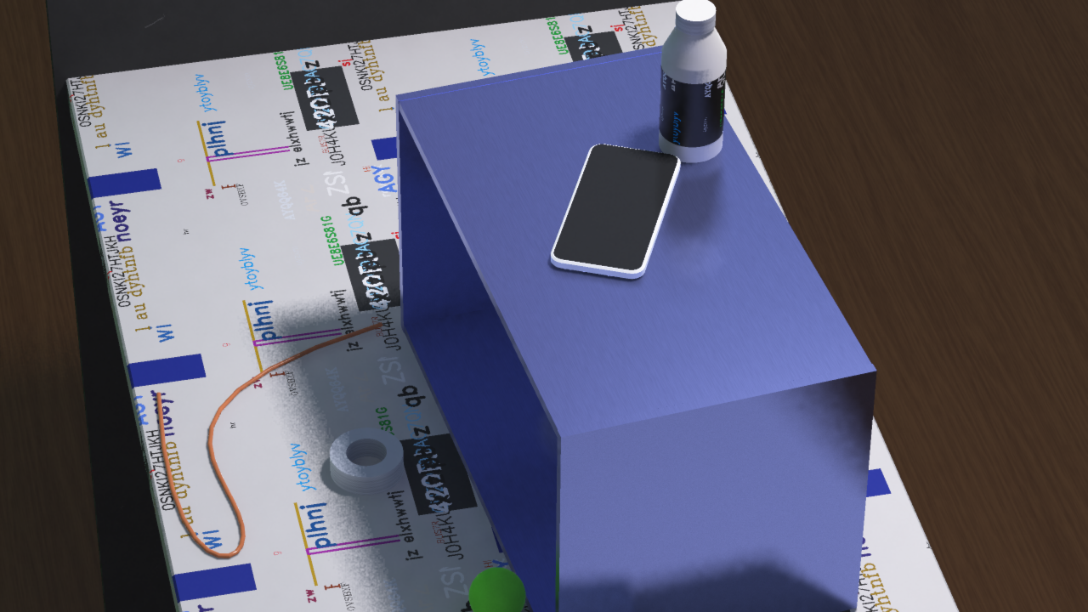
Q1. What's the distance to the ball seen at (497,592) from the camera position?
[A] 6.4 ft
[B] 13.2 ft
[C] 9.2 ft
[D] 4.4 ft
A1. C

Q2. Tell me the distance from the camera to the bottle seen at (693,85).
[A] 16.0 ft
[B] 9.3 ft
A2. B

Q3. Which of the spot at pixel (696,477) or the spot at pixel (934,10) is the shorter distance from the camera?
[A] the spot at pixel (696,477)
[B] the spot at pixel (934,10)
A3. A

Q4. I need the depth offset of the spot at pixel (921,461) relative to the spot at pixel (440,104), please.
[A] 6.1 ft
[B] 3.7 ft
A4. B

